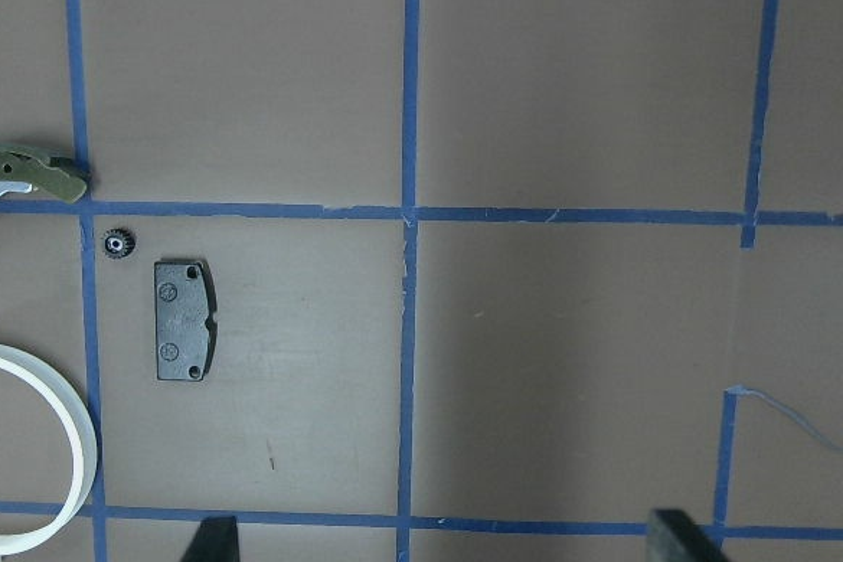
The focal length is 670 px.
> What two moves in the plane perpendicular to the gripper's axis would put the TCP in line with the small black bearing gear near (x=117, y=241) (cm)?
left: 21.2 centimetres; up: 5.4 centimetres
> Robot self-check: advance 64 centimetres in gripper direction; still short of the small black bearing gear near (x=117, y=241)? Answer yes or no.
no
